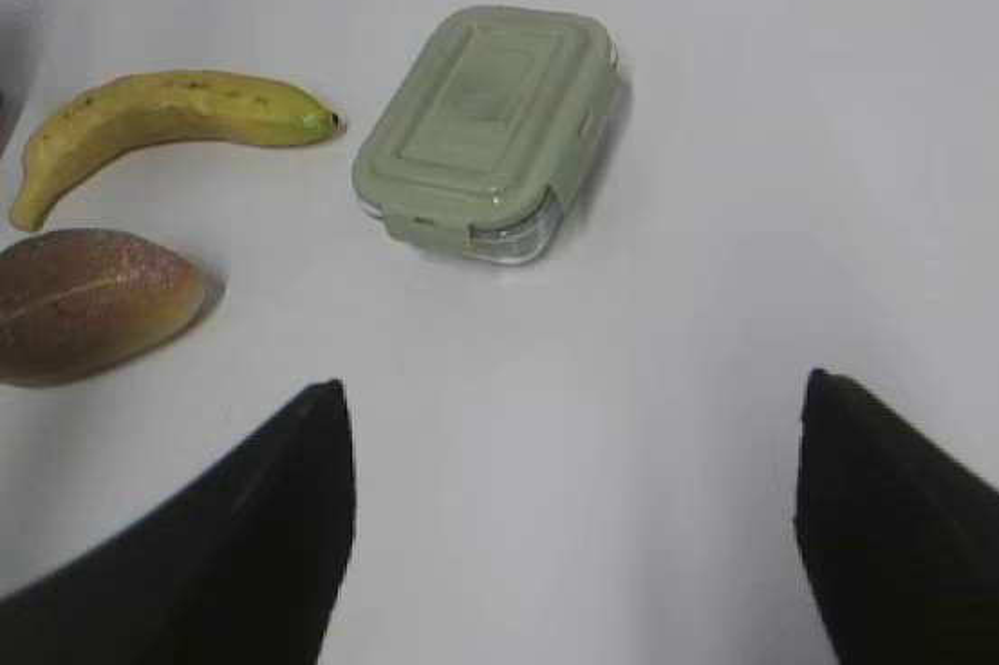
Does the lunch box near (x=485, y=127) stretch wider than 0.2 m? no
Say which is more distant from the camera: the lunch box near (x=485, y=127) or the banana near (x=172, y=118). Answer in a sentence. When the lunch box near (x=485, y=127) and the banana near (x=172, y=118) are compared by camera distance, the farther is the banana.
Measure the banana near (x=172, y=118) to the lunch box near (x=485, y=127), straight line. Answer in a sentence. The banana near (x=172, y=118) and the lunch box near (x=485, y=127) sit about 21.1 cm from each other.
